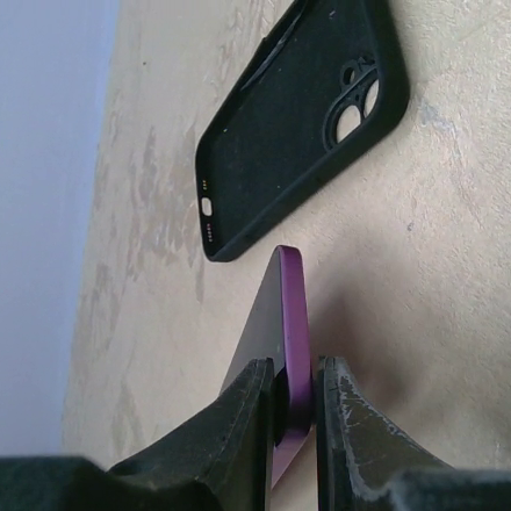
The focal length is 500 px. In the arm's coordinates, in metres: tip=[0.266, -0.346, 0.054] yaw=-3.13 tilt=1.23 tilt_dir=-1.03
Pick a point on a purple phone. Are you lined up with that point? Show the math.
Purple phone: at (276, 325)
Going straight down, the gripper lands at: (393, 365)
Offset right in the picture ~ -0.007 m
Offset up in the picture ~ 0.012 m
Picture right, in the arm's axes = (cos(yaw), sin(yaw)) = (cos(-3.13), sin(-3.13)) = (-1.000, -0.012)
Picture up, in the arm's axes = (-sin(yaw), cos(yaw)) = (0.012, -1.000)
Move = offset right * picture right + offset up * picture up = -0.007 * (-1.000, -0.012) + 0.012 * (0.012, -1.000) = (0.007, -0.012) m
New position = tip + move = (0.266, -0.346) + (0.007, -0.012) = (0.273, -0.358) m
Distance to move = sqrt(0.007**2 + (-0.012)**2) = 0.014 m
Lined up (within 0.02 m)? 0.014 < 0.02, so yes
